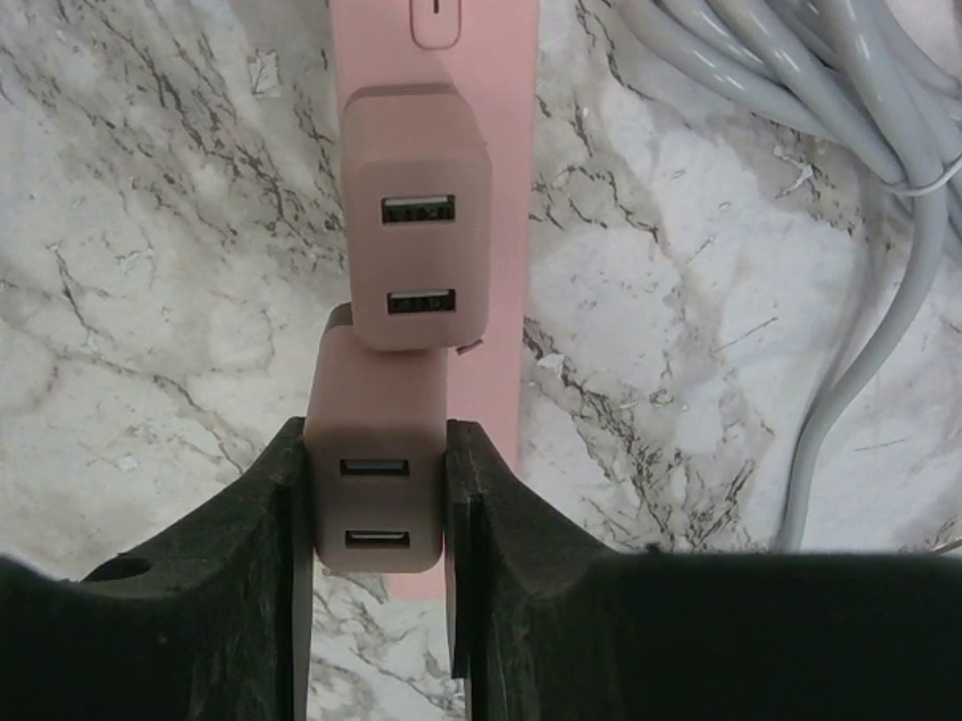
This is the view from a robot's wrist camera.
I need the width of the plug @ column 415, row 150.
It's about 24 millimeters across.
